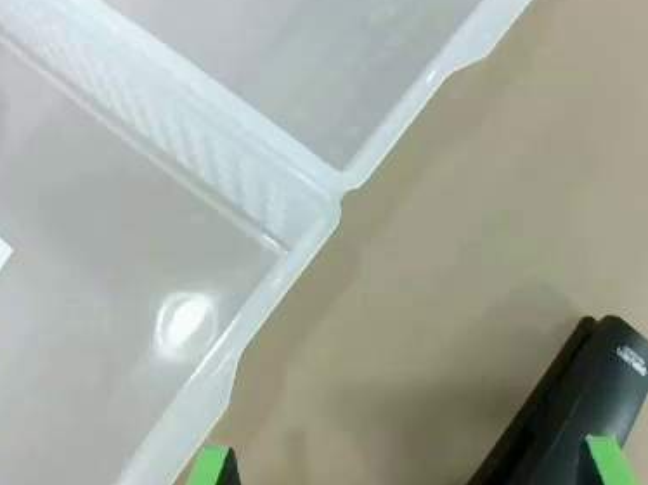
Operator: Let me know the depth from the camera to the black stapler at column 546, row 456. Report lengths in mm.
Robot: 208 millimeters
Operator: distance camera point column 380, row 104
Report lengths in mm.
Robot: 276 millimeters
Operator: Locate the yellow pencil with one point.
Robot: no yellow pencil visible
